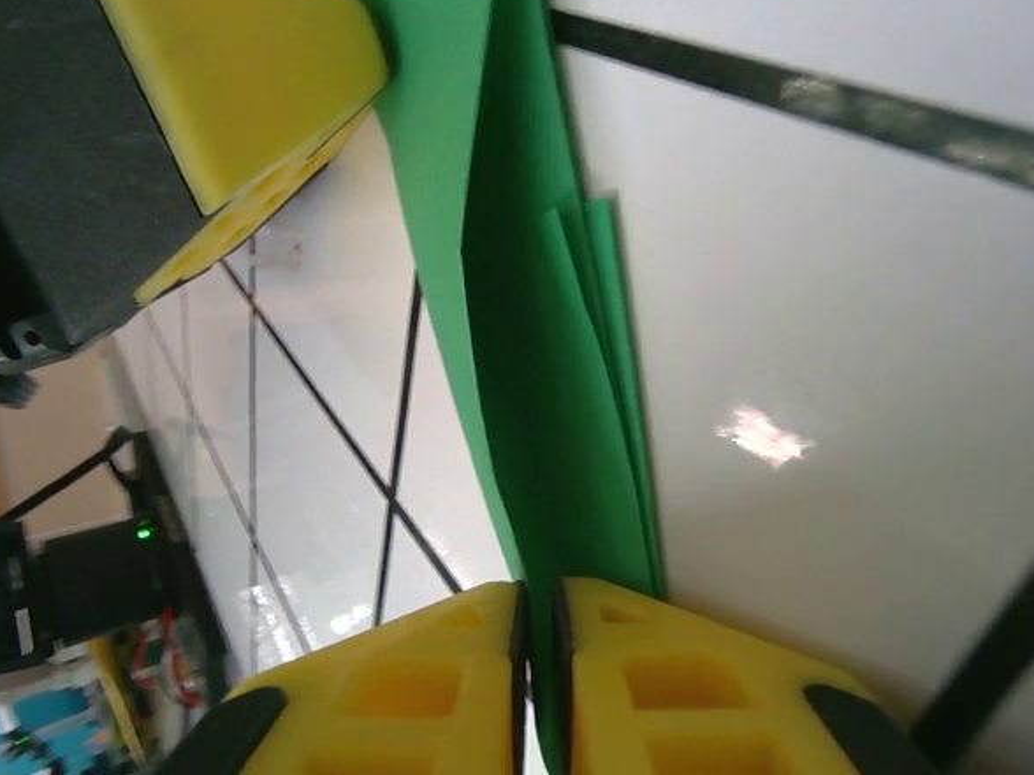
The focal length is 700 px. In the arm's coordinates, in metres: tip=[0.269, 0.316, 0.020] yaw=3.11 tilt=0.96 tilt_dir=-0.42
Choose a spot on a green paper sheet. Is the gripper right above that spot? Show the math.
Green paper sheet: pixel (517, 264)
Spot straight below the gripper: (560, 609)
Offset right in the picture ≈ -0.010 m
Offset up in the picture ≈ 0.047 m
Picture right, in the arm's axes = (cos(yaw), sin(yaw)) = (cos(3.11), sin(3.11)) = (-1.000, 0.032)
Picture up, in the arm's axes = (-sin(yaw), cos(yaw)) = (-0.032, -1.000)
Move = offset right × picture right + offset up × picture up = -0.010 × (-1.000, 0.032) + 0.047 × (-0.032, -1.000) = (0.008, -0.047) m
Goal = tip + move = (0.269, 0.316) + (0.008, -0.047) = (0.277, 0.269) m
Distance to move = √(0.008² + (-0.047)²) = 0.048 m
Lined up (within 0.02 m)? 0.048 ≥ 0.02, so no
